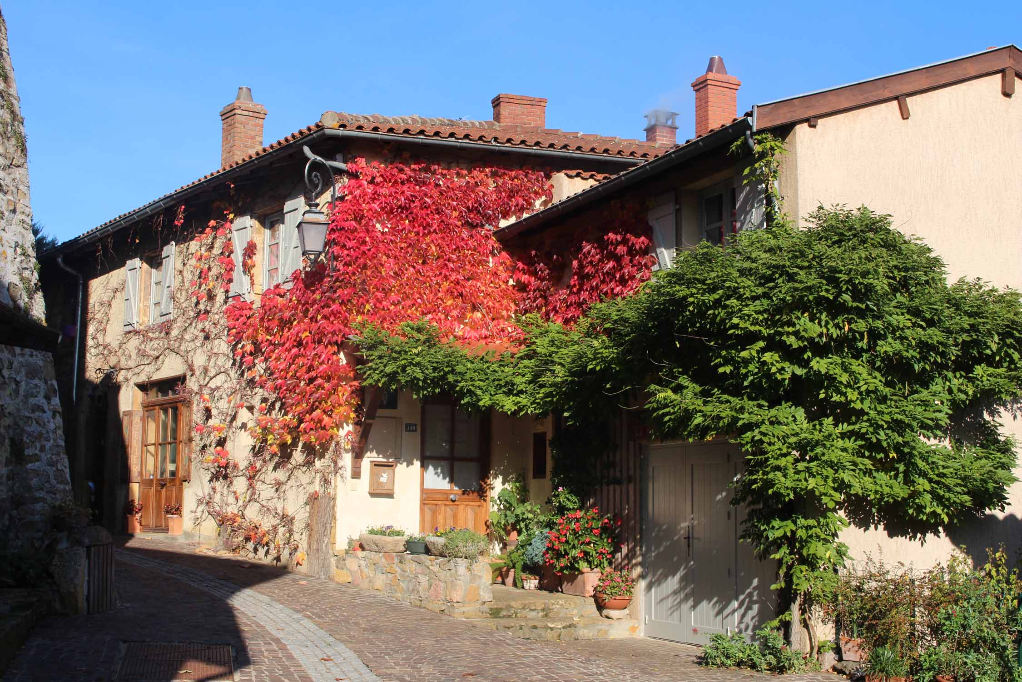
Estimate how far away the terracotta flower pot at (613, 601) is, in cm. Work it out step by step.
Endpoints: (594, 597), (631, 600)
Real size ≈ 40.4 cm
Size in the image = √((631 - 594)² + (600 - 597)²) = 37 px
Focal length ≈ 1020 px
Distance = focal length × real size / size in the image = 1020 × 40.4 / 37 = 1113.7 cm
